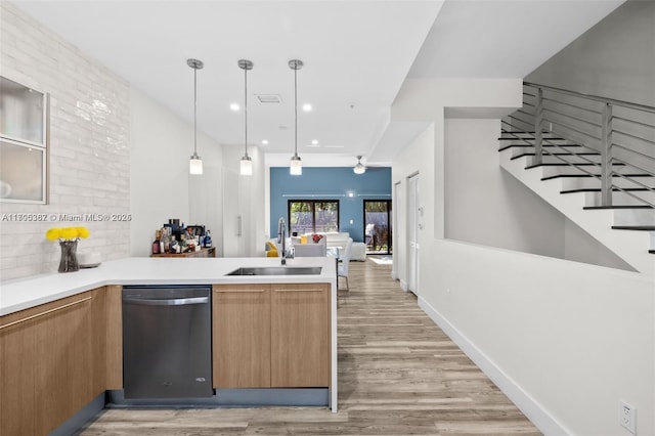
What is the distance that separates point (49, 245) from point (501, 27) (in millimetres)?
4255

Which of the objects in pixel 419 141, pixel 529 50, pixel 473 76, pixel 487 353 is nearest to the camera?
pixel 487 353

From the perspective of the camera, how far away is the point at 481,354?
2857mm

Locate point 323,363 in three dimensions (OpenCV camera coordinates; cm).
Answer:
(-2, 101, 227)

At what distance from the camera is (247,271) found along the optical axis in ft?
9.18

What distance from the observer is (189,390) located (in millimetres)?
2287

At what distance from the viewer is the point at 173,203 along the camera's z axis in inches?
171

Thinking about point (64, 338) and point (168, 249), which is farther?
point (168, 249)

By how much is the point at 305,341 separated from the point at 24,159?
7.61 ft

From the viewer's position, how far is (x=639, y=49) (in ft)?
11.9

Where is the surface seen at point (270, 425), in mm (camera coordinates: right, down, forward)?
(-370, 1349, 2127)

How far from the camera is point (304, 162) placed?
10336 millimetres

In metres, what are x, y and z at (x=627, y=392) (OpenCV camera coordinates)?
(1.35, 0.78, 1.47)

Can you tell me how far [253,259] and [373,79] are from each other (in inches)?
86.2

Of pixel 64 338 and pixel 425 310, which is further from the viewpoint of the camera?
pixel 425 310

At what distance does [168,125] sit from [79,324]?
116 inches

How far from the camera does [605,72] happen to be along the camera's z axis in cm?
405

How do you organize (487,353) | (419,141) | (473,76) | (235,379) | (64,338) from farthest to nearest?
(419,141) → (473,76) → (487,353) → (235,379) → (64,338)

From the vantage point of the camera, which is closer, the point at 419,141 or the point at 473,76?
the point at 473,76

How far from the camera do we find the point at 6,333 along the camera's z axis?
156 cm

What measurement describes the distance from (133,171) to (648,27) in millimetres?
5732

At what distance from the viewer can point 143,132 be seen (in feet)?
12.1

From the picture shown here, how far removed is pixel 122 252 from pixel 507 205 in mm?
4785
